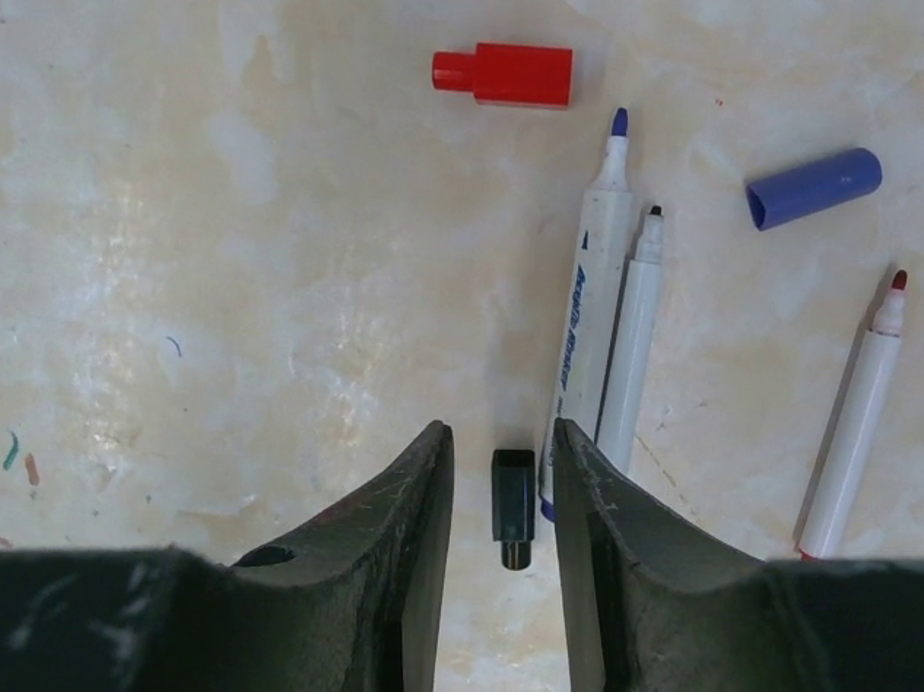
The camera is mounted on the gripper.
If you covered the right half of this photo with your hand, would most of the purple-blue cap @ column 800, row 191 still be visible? no
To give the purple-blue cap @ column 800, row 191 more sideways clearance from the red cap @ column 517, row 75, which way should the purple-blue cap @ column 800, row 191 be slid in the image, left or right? right
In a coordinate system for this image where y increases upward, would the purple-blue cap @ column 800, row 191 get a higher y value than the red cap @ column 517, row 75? no
